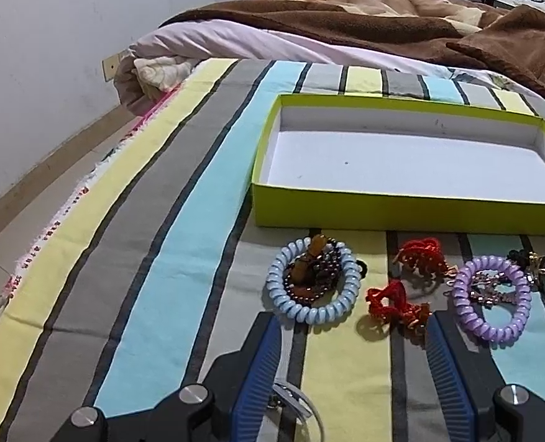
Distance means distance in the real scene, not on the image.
The distance separating the point at (125, 370) and the point at (387, 29) is roughly 83 cm.
The distance separating the point at (477, 120) and the point at (102, 113) is roughly 144 cm.
The distance separating the point at (320, 315) and the point at (160, 410) is roughly 13 cm.
